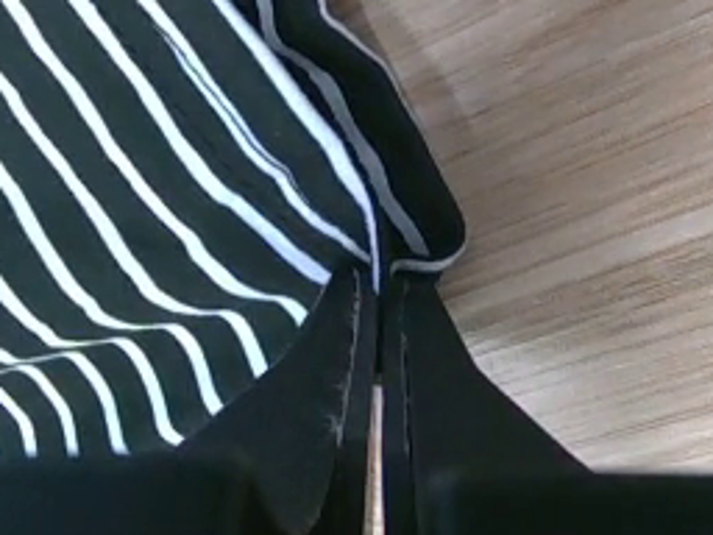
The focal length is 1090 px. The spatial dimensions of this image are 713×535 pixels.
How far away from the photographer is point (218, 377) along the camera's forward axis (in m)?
0.17

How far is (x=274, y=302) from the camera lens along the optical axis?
0.16 m

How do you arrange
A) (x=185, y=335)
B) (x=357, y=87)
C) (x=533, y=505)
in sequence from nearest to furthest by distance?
(x=533, y=505) → (x=357, y=87) → (x=185, y=335)

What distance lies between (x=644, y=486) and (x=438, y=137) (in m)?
0.11

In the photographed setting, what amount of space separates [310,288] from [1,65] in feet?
0.19

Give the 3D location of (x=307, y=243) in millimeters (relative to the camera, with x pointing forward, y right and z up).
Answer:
(153, -7, 4)

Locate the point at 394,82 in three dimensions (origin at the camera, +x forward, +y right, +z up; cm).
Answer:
(14.0, 0.5, 2.4)

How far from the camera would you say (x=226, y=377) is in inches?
6.78

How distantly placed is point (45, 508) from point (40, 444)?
0.553 feet

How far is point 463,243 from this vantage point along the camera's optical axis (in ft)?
0.48

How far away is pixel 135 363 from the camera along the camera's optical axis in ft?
0.59

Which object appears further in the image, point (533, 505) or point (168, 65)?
point (168, 65)

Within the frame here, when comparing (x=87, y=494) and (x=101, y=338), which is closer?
(x=87, y=494)

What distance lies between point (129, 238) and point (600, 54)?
76mm

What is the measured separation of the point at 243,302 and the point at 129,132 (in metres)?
0.03

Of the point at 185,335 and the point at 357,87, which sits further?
the point at 185,335

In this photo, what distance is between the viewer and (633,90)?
0.13 metres

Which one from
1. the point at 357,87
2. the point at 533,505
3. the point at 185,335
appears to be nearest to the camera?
the point at 533,505

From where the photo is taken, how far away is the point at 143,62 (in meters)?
0.15

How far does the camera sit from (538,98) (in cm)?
13.4

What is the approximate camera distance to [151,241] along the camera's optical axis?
0.535ft

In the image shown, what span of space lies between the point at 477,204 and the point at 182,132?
0.04 meters

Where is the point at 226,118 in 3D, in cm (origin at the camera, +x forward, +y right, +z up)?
(14.8, -1.8, 2.0)
